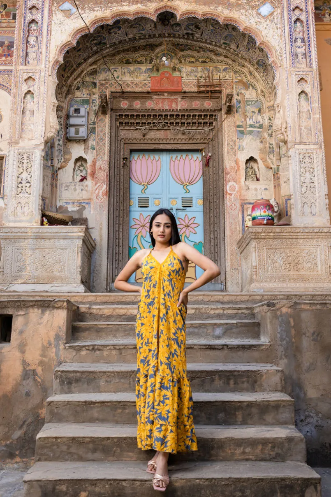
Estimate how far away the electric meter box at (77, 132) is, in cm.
867.2
